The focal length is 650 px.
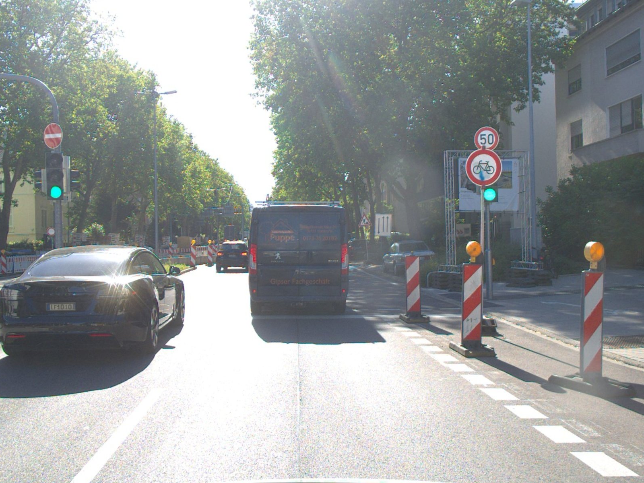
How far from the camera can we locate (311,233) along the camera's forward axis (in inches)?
498

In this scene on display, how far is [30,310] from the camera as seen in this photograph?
24.4 ft

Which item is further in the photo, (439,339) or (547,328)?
(547,328)

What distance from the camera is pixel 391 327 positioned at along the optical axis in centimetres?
1132

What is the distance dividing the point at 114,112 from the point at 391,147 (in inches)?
1140

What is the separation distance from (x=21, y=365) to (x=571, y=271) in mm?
19054

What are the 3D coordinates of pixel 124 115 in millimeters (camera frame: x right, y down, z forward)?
(-17787, -10805, 57890)

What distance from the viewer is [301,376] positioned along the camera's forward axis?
731 centimetres

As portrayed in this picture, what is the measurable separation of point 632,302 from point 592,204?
1221cm

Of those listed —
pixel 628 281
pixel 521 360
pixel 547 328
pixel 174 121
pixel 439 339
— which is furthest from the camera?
pixel 174 121

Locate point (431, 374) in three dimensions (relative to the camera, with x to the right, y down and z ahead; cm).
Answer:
(124, 144, 744)

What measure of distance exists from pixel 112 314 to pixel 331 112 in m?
26.6

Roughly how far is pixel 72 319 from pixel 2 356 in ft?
3.14

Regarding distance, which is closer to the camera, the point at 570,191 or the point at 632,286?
the point at 632,286

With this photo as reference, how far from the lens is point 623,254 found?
23899 mm

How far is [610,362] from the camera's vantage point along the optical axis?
8155 mm

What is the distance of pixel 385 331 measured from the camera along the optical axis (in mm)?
10794

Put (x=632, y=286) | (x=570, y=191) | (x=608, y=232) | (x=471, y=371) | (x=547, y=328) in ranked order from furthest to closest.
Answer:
(x=570, y=191) > (x=608, y=232) > (x=632, y=286) > (x=547, y=328) > (x=471, y=371)

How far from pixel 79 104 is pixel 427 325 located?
4126 cm

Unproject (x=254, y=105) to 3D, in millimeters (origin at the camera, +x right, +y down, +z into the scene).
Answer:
(-3884, -7453, 37217)

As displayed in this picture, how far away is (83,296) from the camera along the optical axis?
742cm

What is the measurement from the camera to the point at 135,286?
8.03 metres
